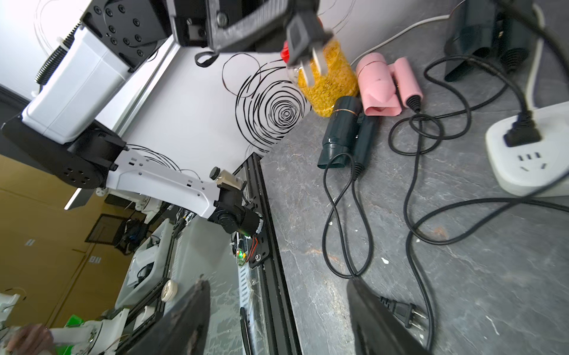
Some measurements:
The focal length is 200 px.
Q: Camera distance of the surface at (276, 235)? (Unit: centimeters)
A: 48.5 centimetres
Q: Is the surface at (445, 193) or is the surface at (225, 43) the farther one from the camera?
A: the surface at (445, 193)
Q: Is the surface at (262, 202) located more distant from the camera compared to the surface at (299, 37)?
A: yes
Q: Estimate depth: the surface at (246, 83). (Unit: centimeters)
A: 63.2 centimetres
